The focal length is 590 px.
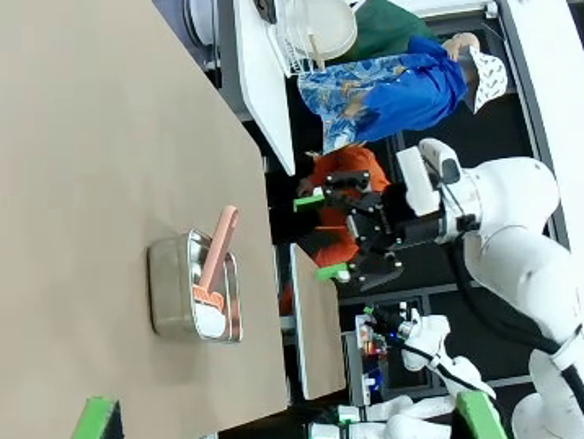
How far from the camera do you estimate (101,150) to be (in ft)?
1.921

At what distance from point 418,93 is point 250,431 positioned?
1405 millimetres

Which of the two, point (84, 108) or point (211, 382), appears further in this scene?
point (211, 382)

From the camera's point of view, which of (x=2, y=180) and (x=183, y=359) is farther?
(x=183, y=359)

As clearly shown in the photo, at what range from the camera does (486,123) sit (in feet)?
16.761

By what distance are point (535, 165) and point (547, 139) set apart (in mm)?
4431

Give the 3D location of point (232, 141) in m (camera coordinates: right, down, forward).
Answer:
(-0.115, -0.152, 1.135)

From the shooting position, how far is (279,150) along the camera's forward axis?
1734mm

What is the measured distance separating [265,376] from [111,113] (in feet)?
2.073

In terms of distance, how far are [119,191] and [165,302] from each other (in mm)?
130

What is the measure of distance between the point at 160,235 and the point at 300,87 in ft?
6.287

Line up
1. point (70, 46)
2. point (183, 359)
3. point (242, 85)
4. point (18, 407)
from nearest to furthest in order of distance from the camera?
1. point (18, 407)
2. point (70, 46)
3. point (183, 359)
4. point (242, 85)

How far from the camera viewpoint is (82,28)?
572 millimetres

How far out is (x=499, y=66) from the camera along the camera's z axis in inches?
93.68

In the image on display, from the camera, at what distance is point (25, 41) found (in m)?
0.461

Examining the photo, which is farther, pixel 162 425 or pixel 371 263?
pixel 371 263

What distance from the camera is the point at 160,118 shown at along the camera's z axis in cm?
76.4

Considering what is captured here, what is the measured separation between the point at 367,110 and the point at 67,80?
5.916 feet

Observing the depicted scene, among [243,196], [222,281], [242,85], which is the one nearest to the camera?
[222,281]

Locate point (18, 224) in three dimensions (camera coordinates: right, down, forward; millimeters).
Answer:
(-209, 2, 421)

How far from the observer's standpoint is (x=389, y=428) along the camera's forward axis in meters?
2.008

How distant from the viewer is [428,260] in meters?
4.837

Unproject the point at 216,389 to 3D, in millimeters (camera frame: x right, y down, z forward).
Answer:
(-106, 237, 802)
